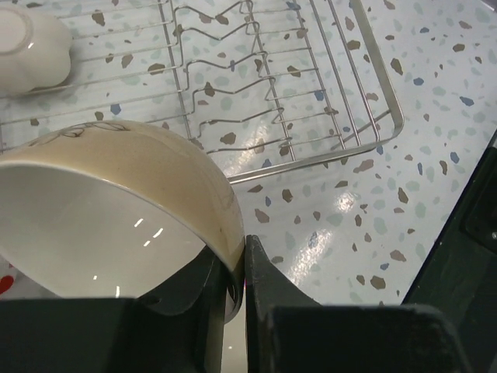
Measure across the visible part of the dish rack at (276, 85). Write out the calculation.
Actual size ≈ 38.7 cm
Edges: (29, 91), (394, 91)
Size in the image = 394 - 29 = 365 px
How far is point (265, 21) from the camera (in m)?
0.408
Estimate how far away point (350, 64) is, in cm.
40.6
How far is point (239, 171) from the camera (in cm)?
35.9
